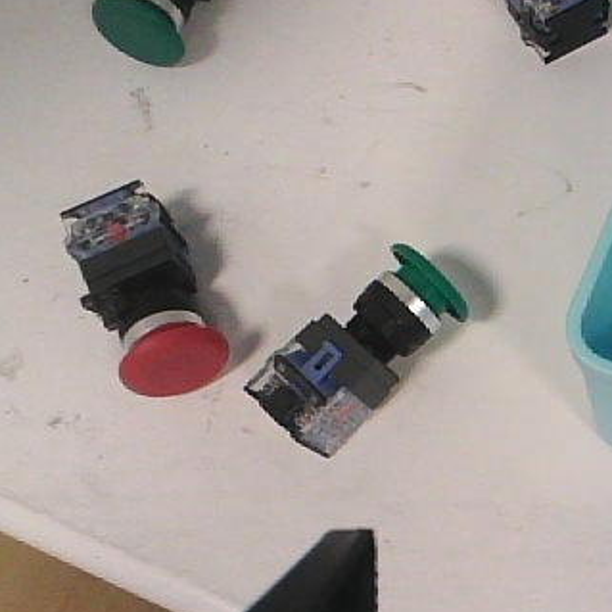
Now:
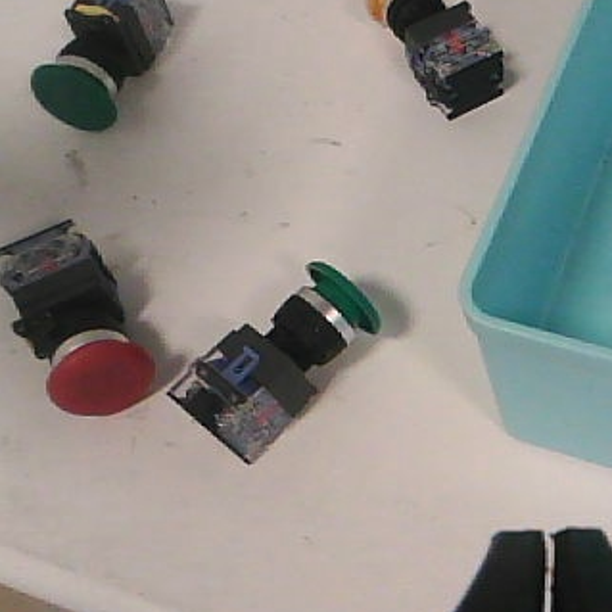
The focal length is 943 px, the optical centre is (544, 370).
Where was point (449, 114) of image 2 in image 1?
[546, 57]
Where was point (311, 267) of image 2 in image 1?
[395, 250]
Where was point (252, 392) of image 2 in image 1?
[332, 392]
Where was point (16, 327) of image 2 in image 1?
[85, 301]
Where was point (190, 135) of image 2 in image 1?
[264, 74]
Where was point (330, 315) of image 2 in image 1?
[414, 306]
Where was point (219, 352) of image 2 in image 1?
[298, 343]
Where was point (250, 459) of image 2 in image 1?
[328, 453]
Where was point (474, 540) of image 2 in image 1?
[564, 555]
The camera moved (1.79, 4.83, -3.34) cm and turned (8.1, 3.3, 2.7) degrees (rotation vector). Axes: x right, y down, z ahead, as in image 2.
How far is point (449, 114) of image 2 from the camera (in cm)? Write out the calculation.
Match in image 1: (546, 57)
Lens distortion: small
Corrected for the turn = (546, 57) rotated by (-8.1, -3.3, -2.7) degrees = (481, 200)
Disparity in y = 200 − 114 = 86 px
Pixels from centre = 200 − 370 = -170 px
Depth = (focal length × move down − pixels from centre × move ahead) ÷ disparity = (943 × 4.83 − (-170) × (-3.34)) ÷ 86 = (4554.69 − 567.8) ÷ 86 = 3986.89 ÷ 86 = 46.4 cm
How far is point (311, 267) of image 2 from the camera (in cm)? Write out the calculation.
Match in image 1: (395, 250)
Lens distortion: small
Corrected for the turn = (395, 250) rotated by (-8.1, -3.3, -2.7) degrees = (338, 392)
Disparity in y = 392 − 267 = 125 px
Pixels from centre = 392 − 370 = 22 px
Depth = (focal length × move down − pixels from centre × move ahead) ÷ disparity = (943 × 4.83 − 22 × (-3.34)) ÷ 125 = (4554.69 − (-73.48)) ÷ 125 = 4628.17 ÷ 125 = 37.0 cm
